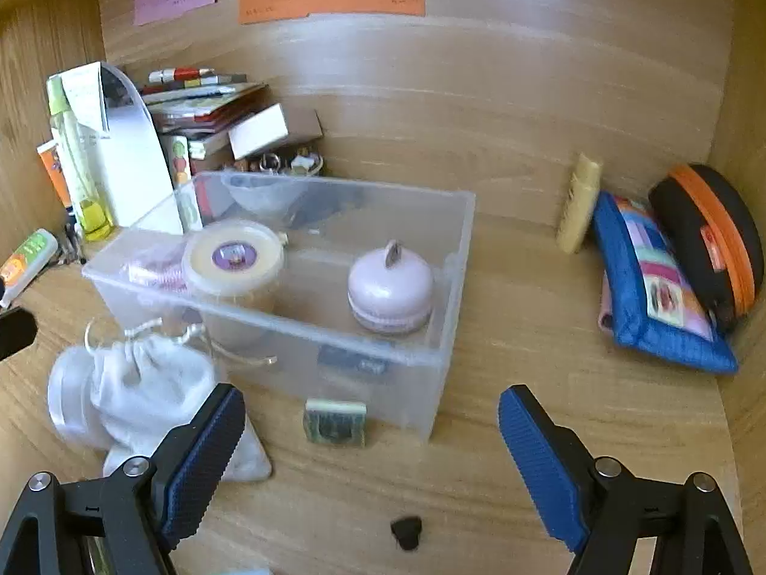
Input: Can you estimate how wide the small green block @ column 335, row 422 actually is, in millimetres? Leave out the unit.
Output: 35
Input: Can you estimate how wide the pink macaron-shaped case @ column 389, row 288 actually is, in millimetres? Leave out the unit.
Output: 60
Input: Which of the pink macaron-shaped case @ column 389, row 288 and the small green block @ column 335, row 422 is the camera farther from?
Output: pink macaron-shaped case
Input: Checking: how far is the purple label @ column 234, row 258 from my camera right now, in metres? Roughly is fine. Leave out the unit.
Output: 0.22
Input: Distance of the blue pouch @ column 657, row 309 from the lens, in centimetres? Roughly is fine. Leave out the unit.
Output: 20
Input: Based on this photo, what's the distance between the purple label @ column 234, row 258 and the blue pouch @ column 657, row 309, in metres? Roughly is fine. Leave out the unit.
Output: 0.29
